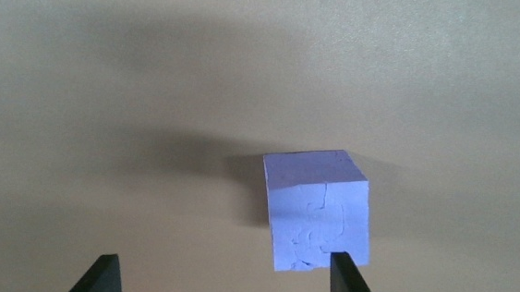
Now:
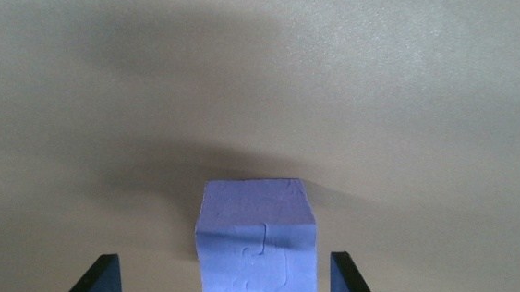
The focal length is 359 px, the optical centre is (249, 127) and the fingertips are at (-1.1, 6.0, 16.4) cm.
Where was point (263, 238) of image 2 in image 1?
[324, 194]
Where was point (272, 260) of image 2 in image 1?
[331, 212]
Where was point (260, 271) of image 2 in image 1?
[321, 222]
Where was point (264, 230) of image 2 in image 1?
[325, 187]
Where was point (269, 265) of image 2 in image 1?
[328, 217]
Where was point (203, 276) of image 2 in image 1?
[274, 229]
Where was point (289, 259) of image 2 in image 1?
[345, 211]
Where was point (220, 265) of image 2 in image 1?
[288, 219]
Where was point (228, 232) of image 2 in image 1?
[295, 190]
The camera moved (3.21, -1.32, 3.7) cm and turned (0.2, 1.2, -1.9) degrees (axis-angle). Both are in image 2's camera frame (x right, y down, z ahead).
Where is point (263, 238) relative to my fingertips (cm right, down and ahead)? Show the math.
Match in image 1: (324, 194)
Lens distortion: small
Corrected for the turn = (324, 194) rotated by (-0.2, -1.2, 1.9) degrees = (314, 197)
Shift in x = 314 - 263 = 51 px
Pixels from centre = 314 - 249 = 65 px
Depth = (focal length × move right - pixels from centre × move ahead) / shift = (359 × 3.21 - 65 × 3.7) / 51 = (1152.39 - 240.5) / 51 = 911.89 / 51 = 17.9 cm
Right of the camera = (x - centre x) × depth / focal length = (263 - 249) × 17.9 / 359 = 0.7 cm
Down from the camera = (y - centre y) × depth / focal length = (238 - 127) × 17.9 / 359 = 5.5 cm
Offset = (right, down, depth) - fingertips = (0.7, 5.5, 17.9) - (-1.1, 6.0, 16.4) = (1.8, -0.5, 1.5) cm
Is that point where the fingertips would close? maybe
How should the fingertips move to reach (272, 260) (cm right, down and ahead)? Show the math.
Match in image 1: (331, 212)
Lens distortion: small
Corrected for the turn = (331, 212) rotated by (-0.2, -1.2, 1.9) degrees = (320, 215)
Shift in x = 320 - 272 = 48 px
Pixels from centre = 320 - 249 = 71 px
Depth = (focal length × move right - pixels from centre × move ahead) / shift = (359 × 3.21 - 71 × 3.7) / 48 = (1152.39 - 262.7) / 48 = 889.69 / 48 = 18.5 cm
Right of the camera = (x - centre x) × depth / focal length = (272 - 249) × 18.5 / 359 = 1.2 cm
Down from the camera = (y - centre y) × depth / focal length = (260 - 127) × 18.5 / 359 = 6.9 cm
Offset = (right, down, depth) - fingertips = (1.2, 6.9, 18.5) - (-1.1, 6.0, 16.4) = (2.3, 0.9, 2.1) cm
Is that point where the fingertips would close? no
